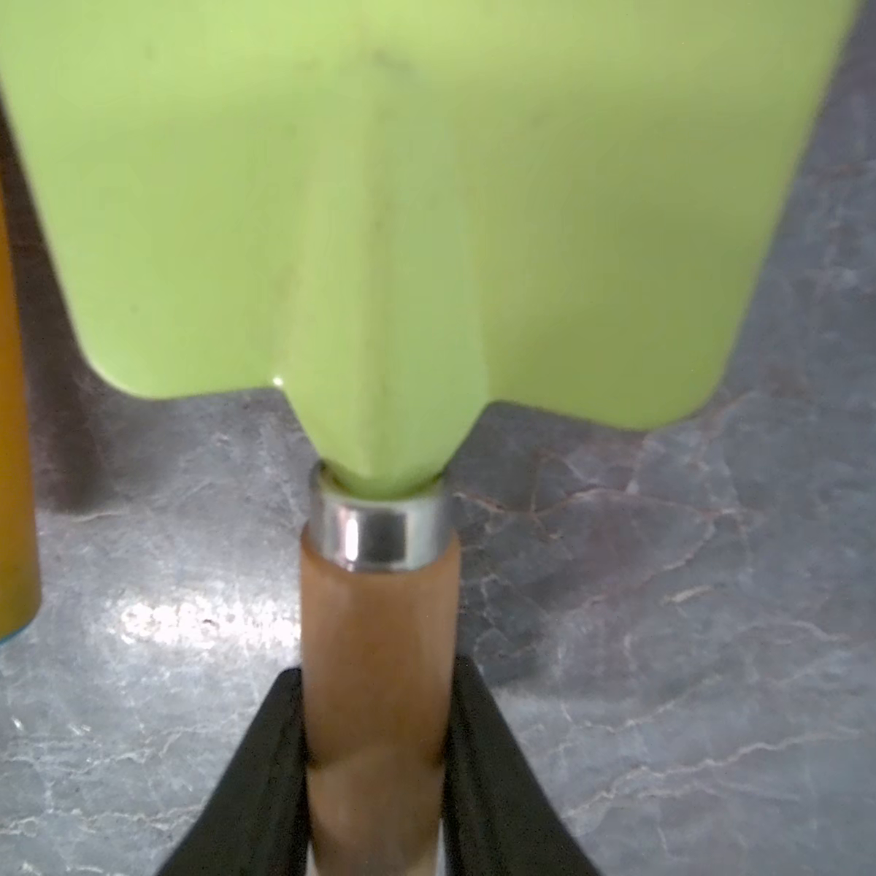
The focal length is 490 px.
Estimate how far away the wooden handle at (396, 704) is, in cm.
7.1
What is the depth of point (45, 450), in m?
0.10
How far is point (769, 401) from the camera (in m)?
0.08
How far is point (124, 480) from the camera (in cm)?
9.8
